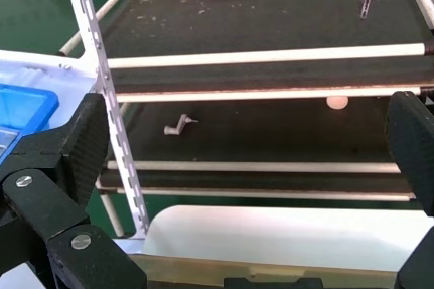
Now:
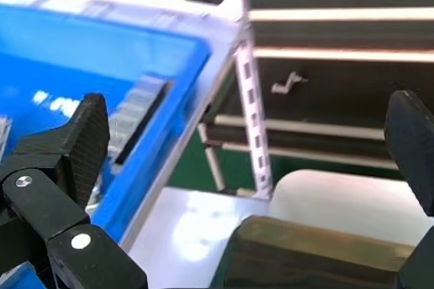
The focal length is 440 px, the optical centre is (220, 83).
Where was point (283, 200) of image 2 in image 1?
[156, 237]
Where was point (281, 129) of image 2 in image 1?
[174, 169]
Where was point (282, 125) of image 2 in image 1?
[174, 165]
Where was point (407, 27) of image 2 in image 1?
[272, 68]
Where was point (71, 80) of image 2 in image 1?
out of view
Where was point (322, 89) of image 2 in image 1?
[212, 127]
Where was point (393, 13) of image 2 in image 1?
[258, 56]
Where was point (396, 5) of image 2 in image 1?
[263, 49]
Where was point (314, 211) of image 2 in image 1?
[184, 244]
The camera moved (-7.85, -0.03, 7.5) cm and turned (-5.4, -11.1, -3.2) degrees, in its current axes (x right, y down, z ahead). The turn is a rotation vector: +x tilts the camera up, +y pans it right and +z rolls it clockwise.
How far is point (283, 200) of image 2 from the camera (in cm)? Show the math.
In image 1: (156, 237)
Lens distortion: small
Without the rotation = (156, 237) rotated by (5.4, 11.1, 3.2) degrees = (235, 189)
Shift in x = 235 - 283 = -48 px
Pixels from centre = 235 - 220 = 15 px
Depth = (focal length × move right - pixels from centre × move ahead) / shift = (440 × (-7.85) - 15 × 7.5) / (-48) = (-3454 - 112.5) / (-48) = -3566.5 / (-48) = 74.3 cm
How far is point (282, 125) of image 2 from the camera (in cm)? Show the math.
In image 1: (174, 165)
Lens distortion: small
Without the rotation = (174, 165) rotated by (5.4, 11.1, 3.2) degrees = (256, 122)
Shift in x = 256 - 282 = -26 px
Pixels from centre = 256 - 220 = 36 px
Depth = (focal length × move right - pixels from centre × move ahead) / shift = (440 × (-7.85) - 36 × 7.5) / (-26) = (-3454 - 270) / (-26) = -3724 / (-26) = 143.2 cm
